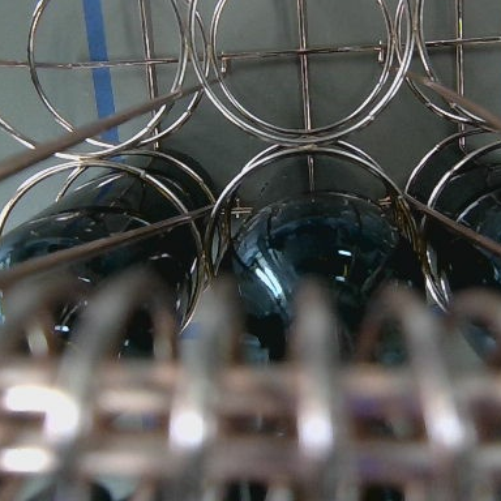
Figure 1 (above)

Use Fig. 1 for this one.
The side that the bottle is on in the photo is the right.
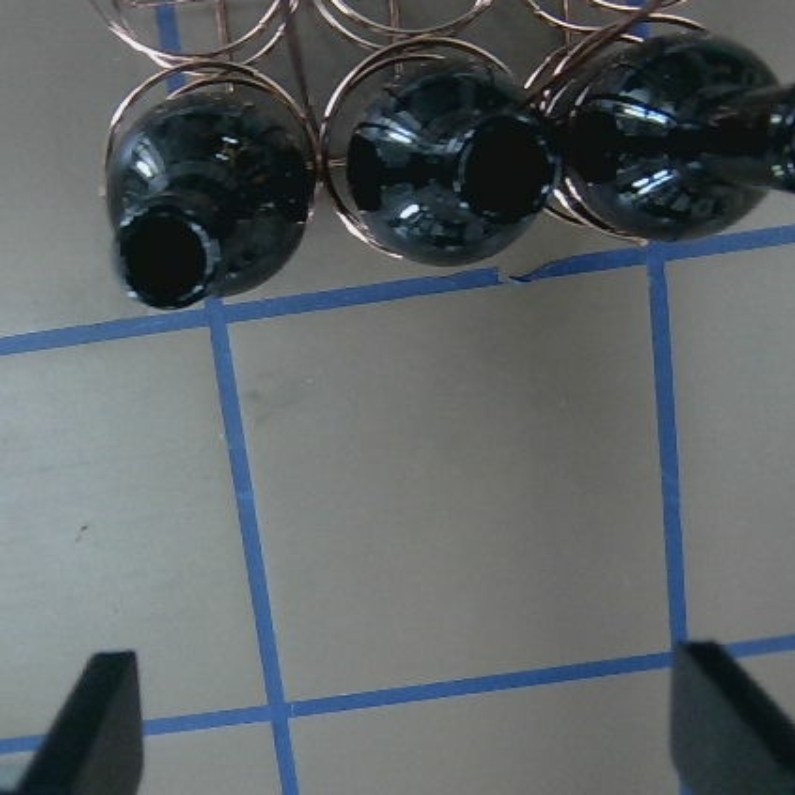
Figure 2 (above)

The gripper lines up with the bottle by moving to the left.
